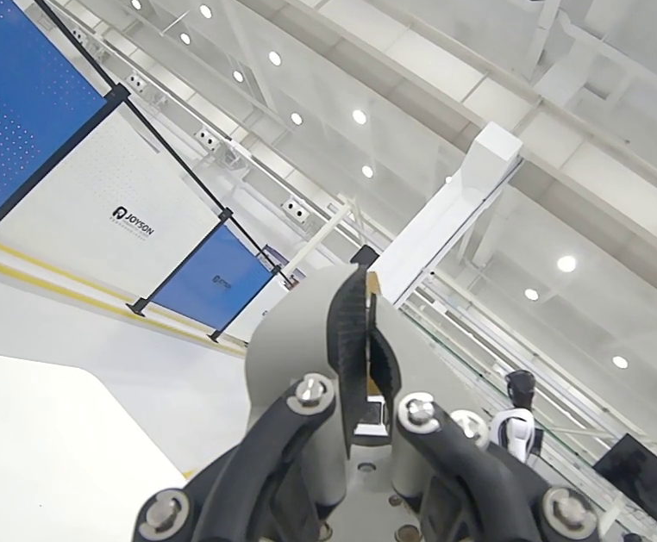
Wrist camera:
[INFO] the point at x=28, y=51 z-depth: 1.93 m
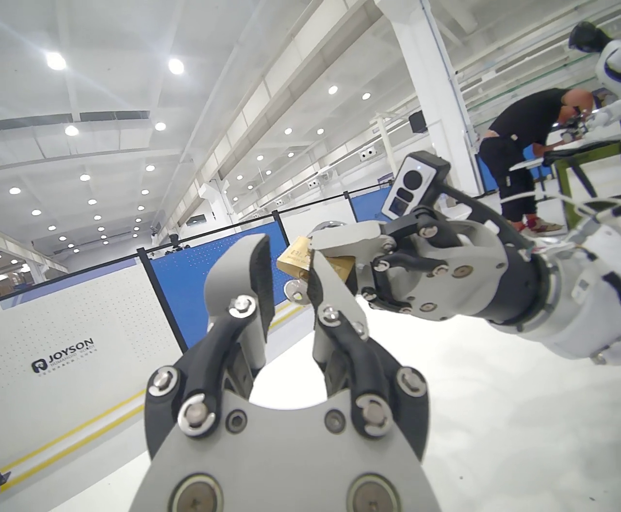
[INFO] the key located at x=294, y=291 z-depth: 0.16 m
